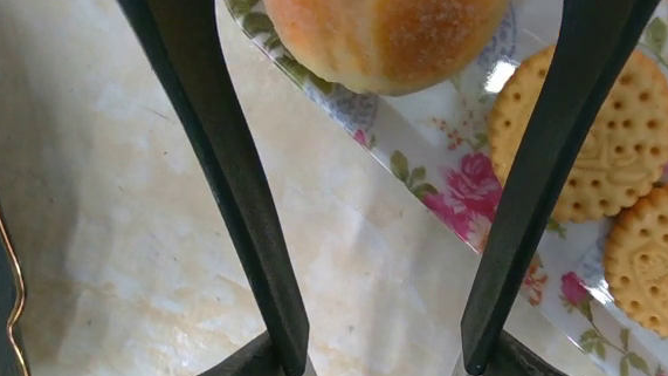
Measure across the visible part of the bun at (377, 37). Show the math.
Real span ≈ 5.2 cm
Endpoints: (280, 37), (490, 37)
Span in the image = 490 - 280 = 210 px
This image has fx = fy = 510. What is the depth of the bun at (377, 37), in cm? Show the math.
Distance = focal length × real span / span in the image = 510 × 5.2 / 210 = 12.6 cm
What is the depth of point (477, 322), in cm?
12.7
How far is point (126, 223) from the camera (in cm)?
20.2
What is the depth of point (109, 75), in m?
0.179
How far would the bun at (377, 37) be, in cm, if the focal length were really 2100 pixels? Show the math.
Distance = focal length × real span / span in the image = 2100 × 5.2 / 210 = 52.0 cm
